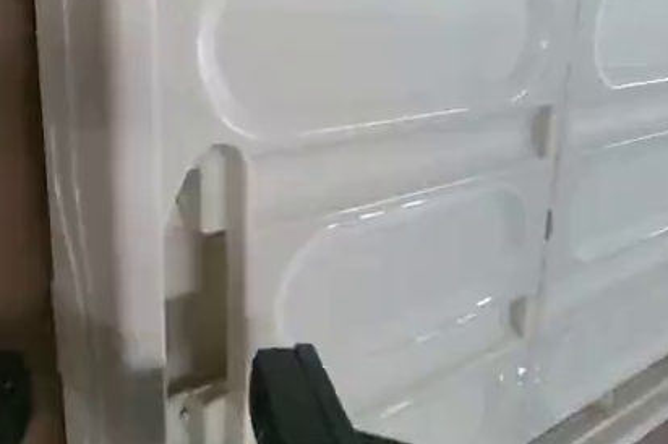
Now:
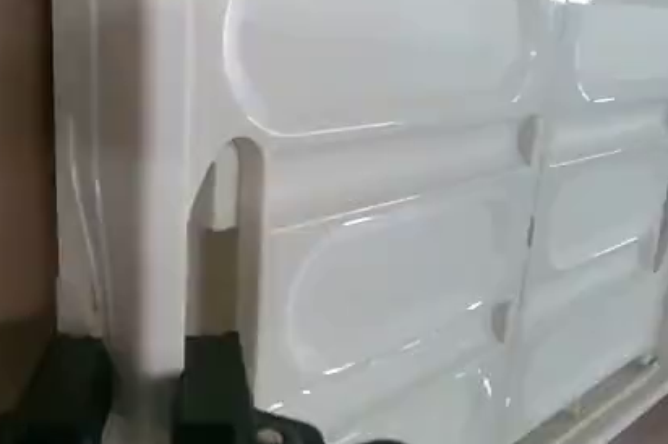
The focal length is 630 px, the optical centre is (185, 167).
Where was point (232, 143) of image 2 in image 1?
[215, 149]
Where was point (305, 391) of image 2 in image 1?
hidden
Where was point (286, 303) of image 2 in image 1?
[276, 304]
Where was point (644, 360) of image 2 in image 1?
out of view
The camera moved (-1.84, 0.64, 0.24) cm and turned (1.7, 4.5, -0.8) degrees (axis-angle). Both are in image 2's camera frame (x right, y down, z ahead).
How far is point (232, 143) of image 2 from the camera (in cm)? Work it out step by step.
Same point in image 1: (215, 149)
Lens distortion: small
Corrected for the turn = (215, 149) rotated by (-1.7, -4.5, 0.8) degrees = (166, 168)
Disparity in x = 166 − 232 = -66 px
Pixels from centre = 166 − 185 = -19 px
Depth = (focal length × move right − pixels from centre × move ahead) / disparity = (630 × (-1.84) − (-19) × 0.24) / (-66) = (-1159.2 − (-4.56)) / (-66) = -1154.64 / (-66) = 17.5 cm
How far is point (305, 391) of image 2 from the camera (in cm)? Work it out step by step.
Same point in image 1: hidden, so can't triangulate
Depth ≈ 20.4 cm
